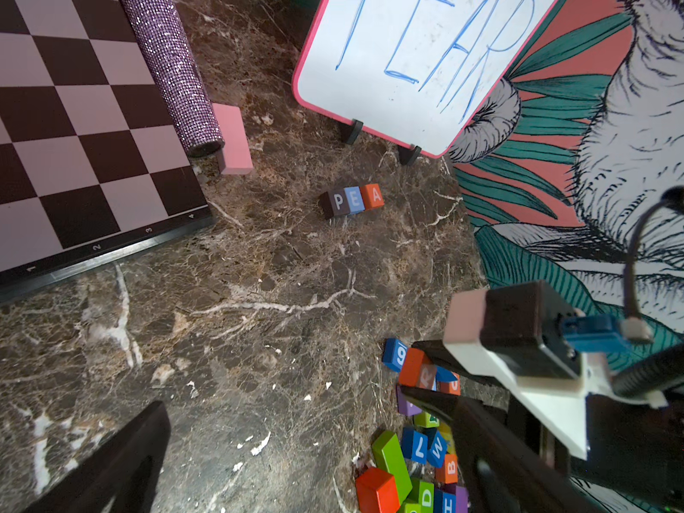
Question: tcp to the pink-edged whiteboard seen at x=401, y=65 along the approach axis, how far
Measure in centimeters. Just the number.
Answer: 35.1

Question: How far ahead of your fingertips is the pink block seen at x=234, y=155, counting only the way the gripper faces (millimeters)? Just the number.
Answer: 218

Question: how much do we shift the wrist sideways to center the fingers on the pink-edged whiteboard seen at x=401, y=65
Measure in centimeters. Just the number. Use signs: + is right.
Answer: 11.3

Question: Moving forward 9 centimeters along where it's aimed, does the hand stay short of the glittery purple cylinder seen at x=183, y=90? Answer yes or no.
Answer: Yes.

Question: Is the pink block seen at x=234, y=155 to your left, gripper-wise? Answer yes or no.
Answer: Yes.

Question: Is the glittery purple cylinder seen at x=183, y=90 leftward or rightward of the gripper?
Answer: left

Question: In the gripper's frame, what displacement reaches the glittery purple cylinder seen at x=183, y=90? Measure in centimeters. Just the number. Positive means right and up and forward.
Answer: -10.0, 9.0, 19.8

